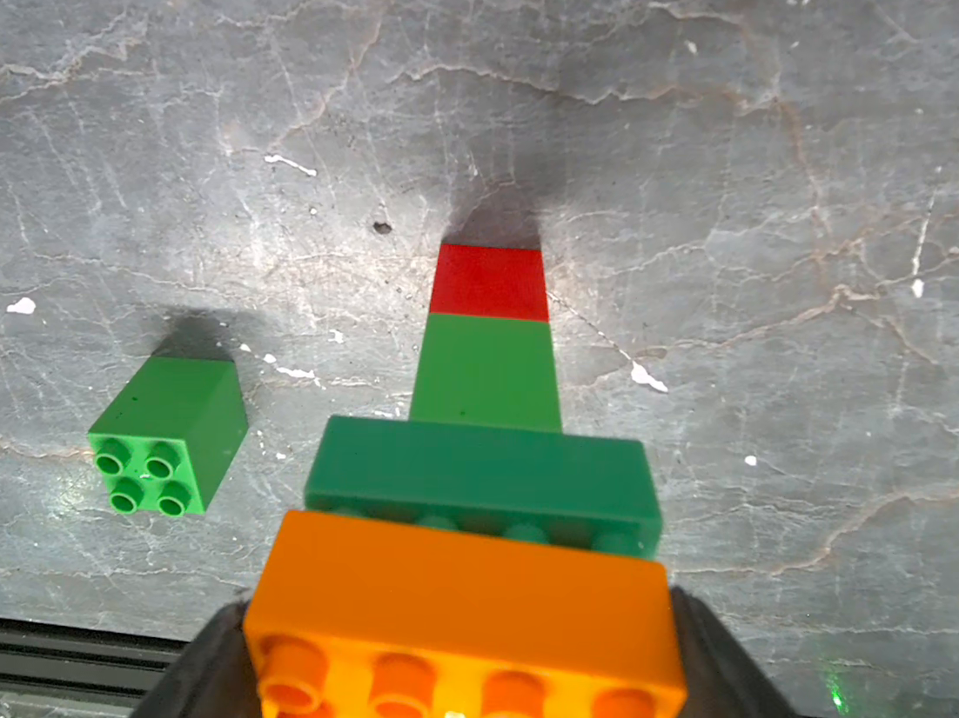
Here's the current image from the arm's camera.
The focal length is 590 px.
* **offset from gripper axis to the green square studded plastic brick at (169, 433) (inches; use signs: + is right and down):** -3.6, 1.1
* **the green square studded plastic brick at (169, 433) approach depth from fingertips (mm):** 82
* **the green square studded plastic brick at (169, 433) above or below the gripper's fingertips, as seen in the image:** above
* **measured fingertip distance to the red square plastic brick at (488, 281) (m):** 0.091
